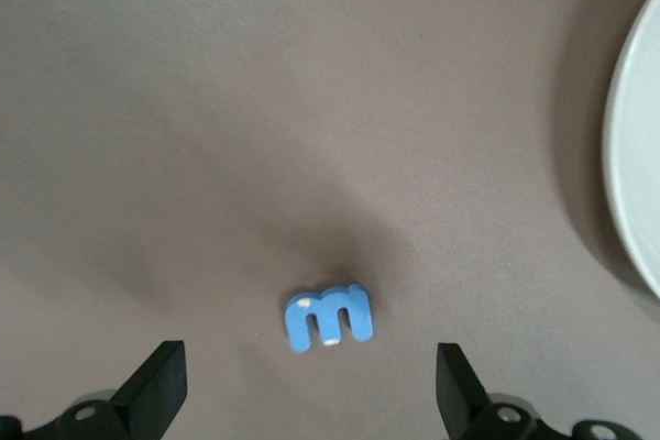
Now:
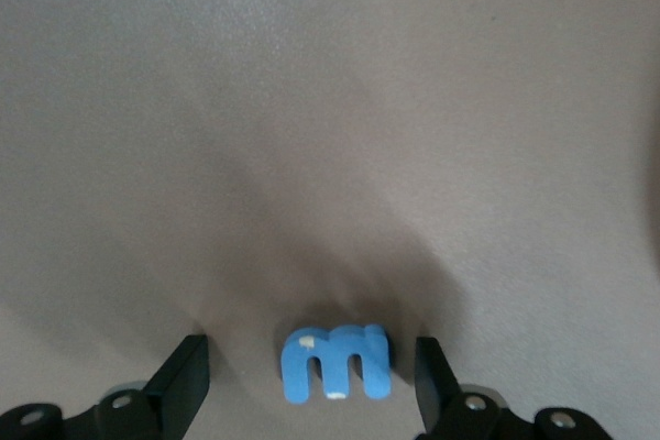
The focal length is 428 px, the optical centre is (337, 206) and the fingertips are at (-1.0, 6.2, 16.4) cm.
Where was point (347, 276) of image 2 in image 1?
[328, 249]
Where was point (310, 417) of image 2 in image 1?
[313, 362]
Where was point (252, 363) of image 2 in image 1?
[261, 325]
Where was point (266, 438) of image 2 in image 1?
[280, 384]
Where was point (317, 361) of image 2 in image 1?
[314, 317]
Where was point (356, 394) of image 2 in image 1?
[347, 339]
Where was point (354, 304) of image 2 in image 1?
[337, 269]
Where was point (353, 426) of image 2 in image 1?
[347, 365]
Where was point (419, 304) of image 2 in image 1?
[389, 264]
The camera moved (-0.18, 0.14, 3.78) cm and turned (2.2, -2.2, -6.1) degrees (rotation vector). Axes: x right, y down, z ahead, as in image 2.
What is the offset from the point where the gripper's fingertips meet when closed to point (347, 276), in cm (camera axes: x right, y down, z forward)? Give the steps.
In image 1: (328, 249)
Lens distortion: small, but the parallax is too slight for a reliable depth
Estimated depth ≈ 14.5 cm
Right of the camera = (x − centre x) × depth / focal length = (347 − 337) × 14.5 / 428 = 0.3 cm
Down from the camera = (y − centre y) × depth / focal length = (276 − 206) × 14.5 / 428 = 2.4 cm
Offset = (right, down, depth) − fingertips = (0.3, 2.4, 14.5) − (-1.0, 6.2, 16.4) = (1.3, -3.8, -1.9) cm
Between the fingers? no
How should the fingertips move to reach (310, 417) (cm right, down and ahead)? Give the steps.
In image 1: (313, 362)
Lens distortion: small
Corrected for the turn = (313, 362) rotated by (-2.2, 2.2, 6.1) degrees = (312, 378)
Shift in y = 378 − 417 = -39 px
Pixels from centre = 378 − 206 = 172 px
Depth = (focal length × move down − pixels from centre × move ahead) / shift = (428 × 0.14 − 172 × 3.78) / (-39) = (59.92 − 650.16) / (-39) = -590.24 / (-39) = 15.1 cm
Right of the camera = (x − centre x) × depth / focal length = (310 − 337) × 15.1 / 428 = -1.0 cm
Down from the camera = (y − centre y) × depth / focal length = (417 − 206) × 15.1 / 428 = 7.4 cm
Offset = (right, down, depth) − fingertips = (-1.0, 7.4, 15.1) − (-1.0, 6.2, 16.4) = (0.0, 1.2, -1.3) cm
Between the fingers? maybe
